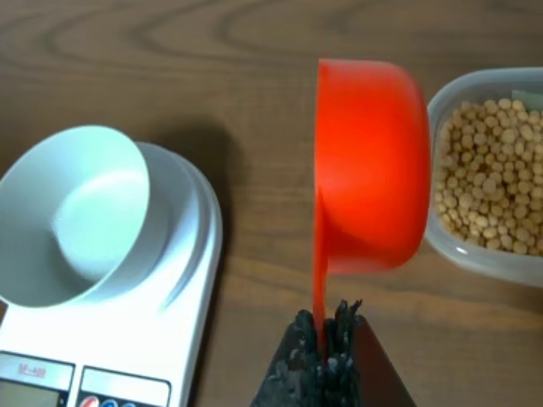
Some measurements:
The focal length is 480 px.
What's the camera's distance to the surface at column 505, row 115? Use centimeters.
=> Estimated at 25.8 cm.
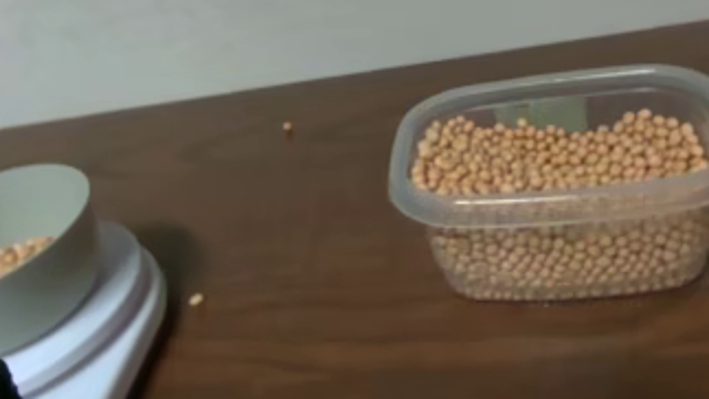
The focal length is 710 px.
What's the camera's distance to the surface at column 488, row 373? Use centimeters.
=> Estimated at 31.7 cm.
